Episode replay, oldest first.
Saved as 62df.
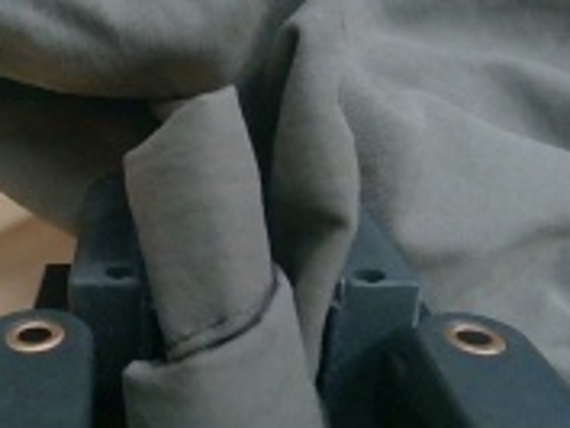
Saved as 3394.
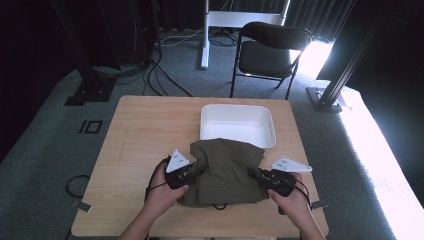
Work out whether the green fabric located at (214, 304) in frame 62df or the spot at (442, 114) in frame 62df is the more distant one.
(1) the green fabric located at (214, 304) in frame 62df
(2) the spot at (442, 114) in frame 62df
(2)
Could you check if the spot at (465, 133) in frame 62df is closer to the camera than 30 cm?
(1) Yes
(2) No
(1)
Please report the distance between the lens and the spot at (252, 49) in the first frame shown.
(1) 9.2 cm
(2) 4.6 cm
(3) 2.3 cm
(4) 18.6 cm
(1)
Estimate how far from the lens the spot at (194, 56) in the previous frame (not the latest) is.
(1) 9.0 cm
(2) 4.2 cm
(1)
